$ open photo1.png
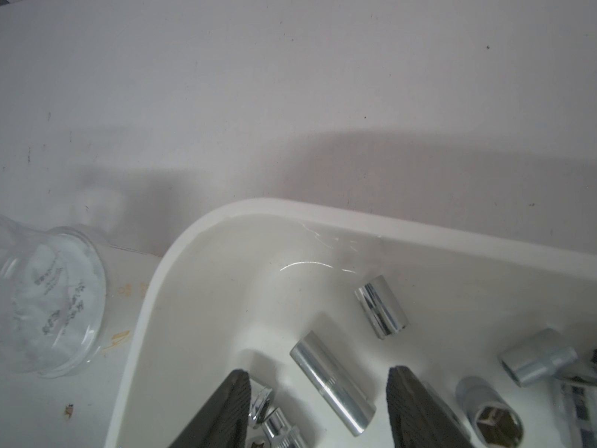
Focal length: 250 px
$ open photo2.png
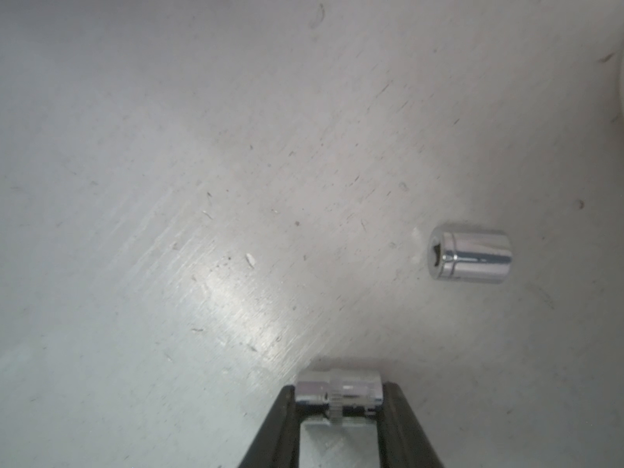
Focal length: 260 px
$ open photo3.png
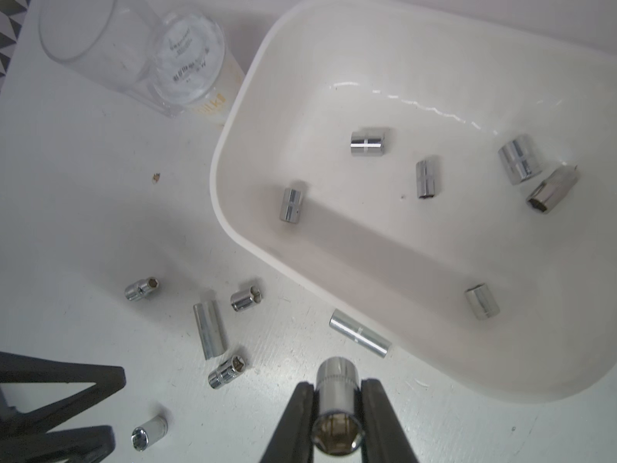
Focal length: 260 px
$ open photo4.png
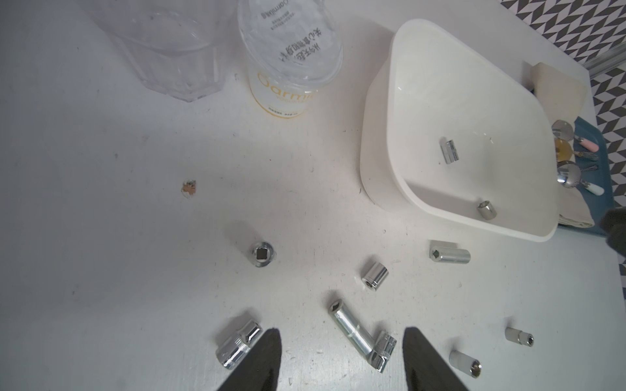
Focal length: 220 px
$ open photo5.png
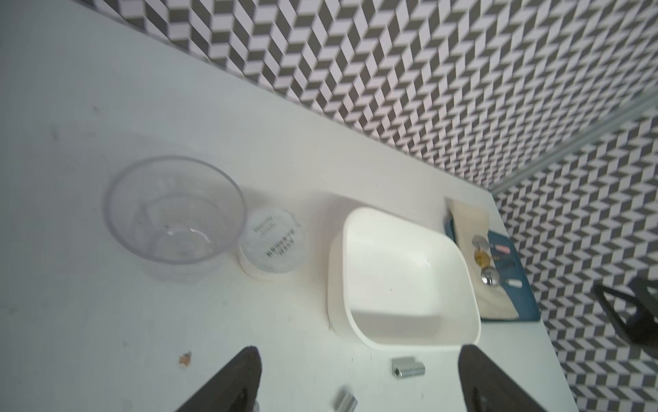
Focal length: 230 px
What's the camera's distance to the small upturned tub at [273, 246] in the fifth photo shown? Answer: It's 23.8 centimetres away.
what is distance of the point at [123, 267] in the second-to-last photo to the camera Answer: 14.4 centimetres.
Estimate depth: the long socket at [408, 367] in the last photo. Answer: I'd say 32.0 centimetres.
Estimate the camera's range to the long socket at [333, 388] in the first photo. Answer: 12.0 centimetres.
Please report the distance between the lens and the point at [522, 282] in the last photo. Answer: The camera is 61.0 centimetres from the point at [522, 282] in the last photo.
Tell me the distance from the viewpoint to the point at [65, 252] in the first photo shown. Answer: Somewhere near 12.4 centimetres.
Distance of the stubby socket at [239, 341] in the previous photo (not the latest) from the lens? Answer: I'd say 16.2 centimetres.
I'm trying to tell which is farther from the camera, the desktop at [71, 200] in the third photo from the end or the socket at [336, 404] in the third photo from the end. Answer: the desktop
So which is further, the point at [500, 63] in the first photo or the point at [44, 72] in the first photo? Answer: The point at [44, 72] in the first photo lies farther out.
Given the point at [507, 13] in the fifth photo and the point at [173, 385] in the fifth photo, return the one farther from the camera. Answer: The more distant is the point at [507, 13] in the fifth photo.
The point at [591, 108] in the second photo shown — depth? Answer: Roughly 8.8 centimetres.
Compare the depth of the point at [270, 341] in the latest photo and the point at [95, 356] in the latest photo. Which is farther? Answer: Looks like the point at [270, 341] in the latest photo.
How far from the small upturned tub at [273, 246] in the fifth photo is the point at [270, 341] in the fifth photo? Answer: About 9.9 centimetres.
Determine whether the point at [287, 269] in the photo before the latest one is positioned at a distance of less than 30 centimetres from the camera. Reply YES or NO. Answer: YES
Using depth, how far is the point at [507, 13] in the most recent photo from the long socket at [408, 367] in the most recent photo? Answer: Around 55.0 centimetres.
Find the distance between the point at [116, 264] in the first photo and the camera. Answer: About 14.1 centimetres from the camera.
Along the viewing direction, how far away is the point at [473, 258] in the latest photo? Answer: It's 53.9 centimetres away.
